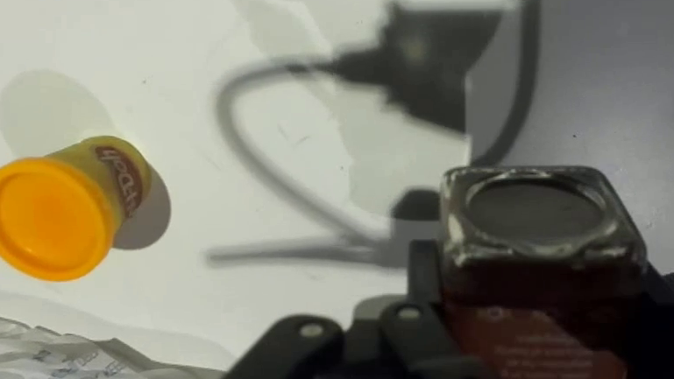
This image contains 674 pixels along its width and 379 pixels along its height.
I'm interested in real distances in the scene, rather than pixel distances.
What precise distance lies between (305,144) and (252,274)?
2.92 inches

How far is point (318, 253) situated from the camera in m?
0.311

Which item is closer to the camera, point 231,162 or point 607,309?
point 607,309

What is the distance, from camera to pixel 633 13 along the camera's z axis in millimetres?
244

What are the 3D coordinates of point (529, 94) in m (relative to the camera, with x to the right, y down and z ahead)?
(0.081, -0.040, 0.264)

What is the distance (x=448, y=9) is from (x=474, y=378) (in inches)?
7.58

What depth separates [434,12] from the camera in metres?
0.259

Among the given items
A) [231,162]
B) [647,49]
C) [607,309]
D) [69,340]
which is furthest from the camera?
[69,340]

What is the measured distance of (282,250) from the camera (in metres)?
0.313

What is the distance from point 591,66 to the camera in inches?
10.02

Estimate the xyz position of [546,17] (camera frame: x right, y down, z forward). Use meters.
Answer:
(0.084, -0.069, 0.251)

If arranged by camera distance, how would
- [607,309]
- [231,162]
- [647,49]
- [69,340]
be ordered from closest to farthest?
[607,309], [647,49], [231,162], [69,340]

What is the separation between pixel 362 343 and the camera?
0.406ft

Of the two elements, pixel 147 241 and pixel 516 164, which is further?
pixel 147 241

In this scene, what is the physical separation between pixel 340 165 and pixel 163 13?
98 mm

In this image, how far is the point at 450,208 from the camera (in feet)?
0.512

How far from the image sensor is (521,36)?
0.255 meters

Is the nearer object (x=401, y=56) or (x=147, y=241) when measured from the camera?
(x=401, y=56)

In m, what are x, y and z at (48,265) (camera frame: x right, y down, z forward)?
(-0.116, 0.031, 0.276)

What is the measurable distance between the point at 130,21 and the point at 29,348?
17.3 cm

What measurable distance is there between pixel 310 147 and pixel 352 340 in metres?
0.174

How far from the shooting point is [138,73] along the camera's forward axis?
0.293 meters

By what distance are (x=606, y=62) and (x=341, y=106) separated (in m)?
0.113
